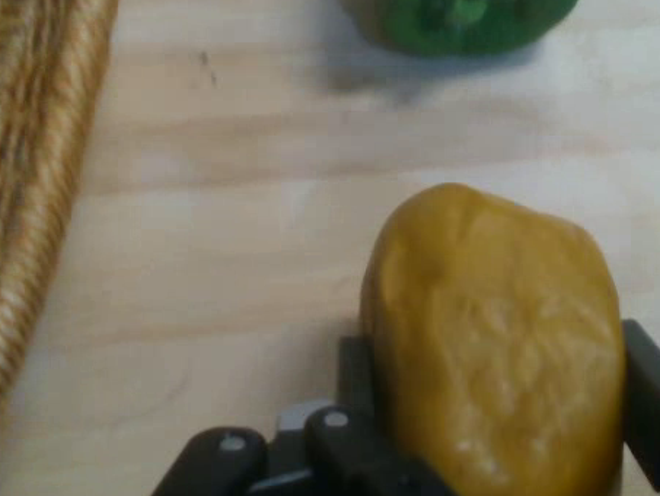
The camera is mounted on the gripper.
Input: What's the depth to point <40, 54>? (Unit: cm)
Output: 26.1 cm
Input: How long would a straight line from point <299, 460> to point <331, 292> be? (Unit: cm)
Output: 12.3 cm
Input: Between point <516, 350> and point <331, 292>, which is at greater depth?
Output: point <331, 292>
Input: Find the depth of point <299, 460>. (Unit: cm)
Output: 13.7 cm
Input: camera to point <190, 419> distance pls
(Unit: cm)
Output: 24.4 cm
Input: Give me the range from the camera to point <477, 461>. (Unit: cm)
Output: 14.4 cm
Input: Measure how far point <190, 419> and point <40, 54> are from each other. (Unit: cm)
Output: 11.6 cm
